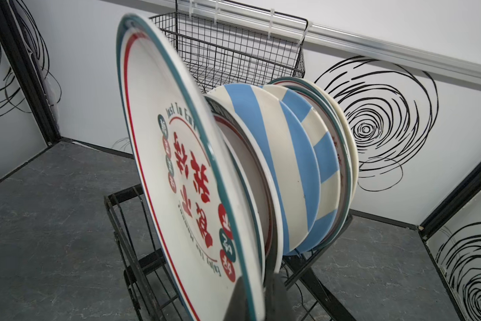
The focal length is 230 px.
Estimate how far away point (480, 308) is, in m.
0.526
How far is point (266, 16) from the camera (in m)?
0.431
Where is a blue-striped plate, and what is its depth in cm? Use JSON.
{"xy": [272, 122], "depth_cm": 22.6}
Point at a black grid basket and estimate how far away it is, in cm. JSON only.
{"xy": [227, 54], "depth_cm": 49.1}
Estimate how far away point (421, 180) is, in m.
0.627
